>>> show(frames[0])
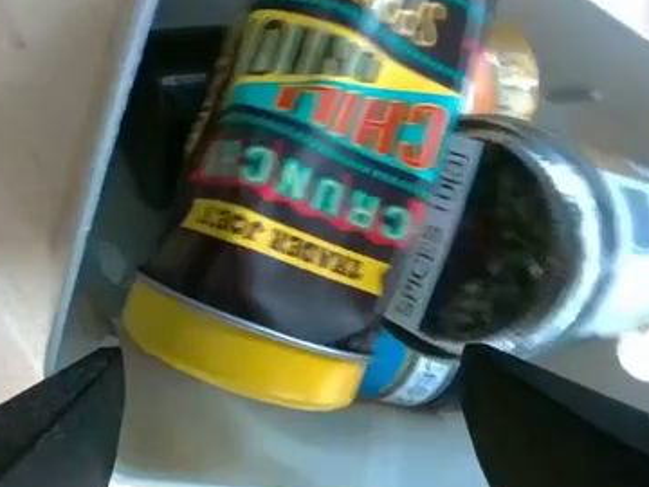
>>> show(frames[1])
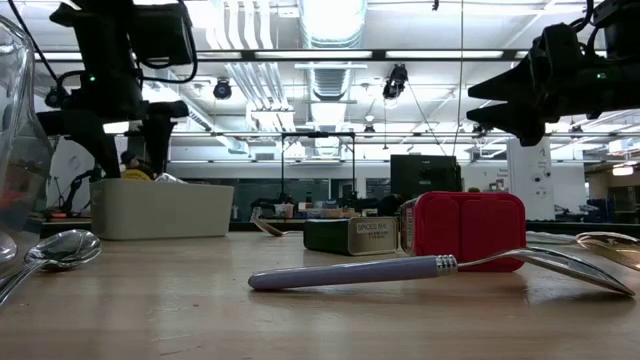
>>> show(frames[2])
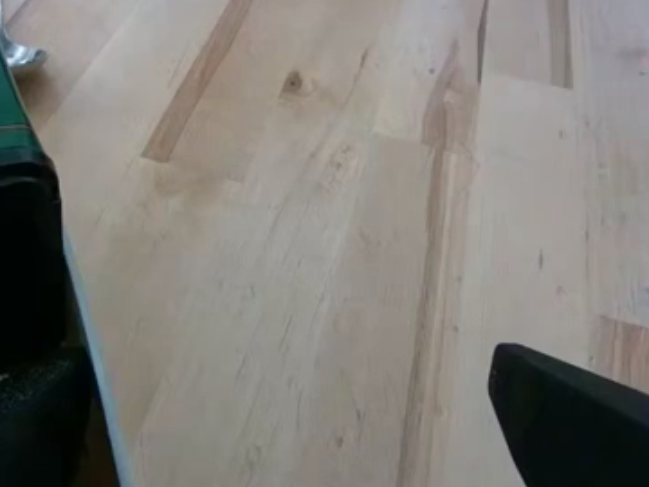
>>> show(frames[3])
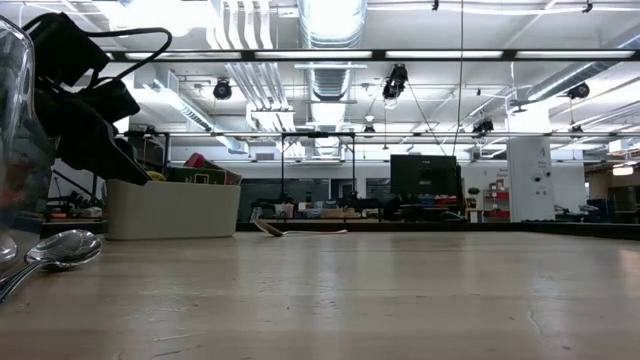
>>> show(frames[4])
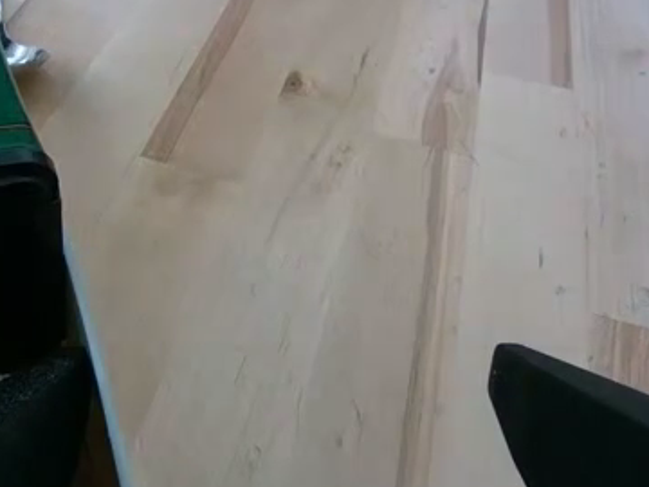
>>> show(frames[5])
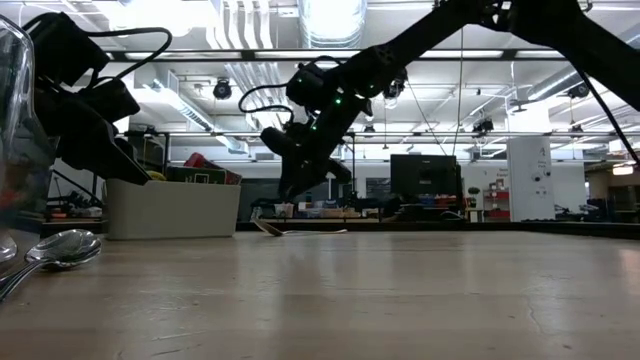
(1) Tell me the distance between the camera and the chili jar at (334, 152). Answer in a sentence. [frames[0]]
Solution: Seen from the camera, the chili jar at (334, 152) lies at a depth of 10.8 centimetres.
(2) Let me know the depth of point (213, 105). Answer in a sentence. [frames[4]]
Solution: The distance between the camera and point (213, 105) comes out to 25.1 centimetres.
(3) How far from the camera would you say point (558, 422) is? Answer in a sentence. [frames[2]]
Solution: Looking through the camera, point (558, 422) is about 9.2 centimetres away.
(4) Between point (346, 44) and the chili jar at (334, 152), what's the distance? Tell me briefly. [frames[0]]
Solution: Straight-line distance, point (346, 44) to the chili jar at (334, 152): 1.9 centimetres.
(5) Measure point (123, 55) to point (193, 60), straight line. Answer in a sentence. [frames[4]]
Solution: The vector from point (123, 55) to point (193, 60) has a length of 3.3 centimetres.
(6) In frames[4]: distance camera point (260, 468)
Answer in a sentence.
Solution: The image puts point (260, 468) at a depth of 16.3 centimetres.
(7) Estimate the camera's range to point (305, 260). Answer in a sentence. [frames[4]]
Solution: From where the picture was taken, point (305, 260) is about 20.9 centimetres away.
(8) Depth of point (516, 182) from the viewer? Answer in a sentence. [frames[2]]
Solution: The camera is separated from point (516, 182) by 25.1 centimetres.
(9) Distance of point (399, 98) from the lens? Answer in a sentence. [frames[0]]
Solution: Point (399, 98) sits 11.3 centimetres from the camera.
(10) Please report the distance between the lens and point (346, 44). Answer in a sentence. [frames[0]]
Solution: The distance between the lens and point (346, 44) is 10.8 centimetres.
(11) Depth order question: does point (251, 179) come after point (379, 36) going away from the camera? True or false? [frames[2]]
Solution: False.
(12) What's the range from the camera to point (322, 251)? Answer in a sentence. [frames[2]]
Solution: Along the camera's viewing axis, point (322, 251) is 21.2 centimetres out.
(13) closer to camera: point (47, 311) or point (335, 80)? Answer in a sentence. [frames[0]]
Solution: In the depth comparison of point (47, 311) and point (335, 80), the closer one is point (335, 80).
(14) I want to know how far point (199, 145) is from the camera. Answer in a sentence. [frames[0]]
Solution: Point (199, 145) lies at roughly 11.6 centimetres from the camera.
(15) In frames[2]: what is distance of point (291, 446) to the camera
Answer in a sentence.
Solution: In camera coordinates, point (291, 446) has a depth of 16.8 centimetres.
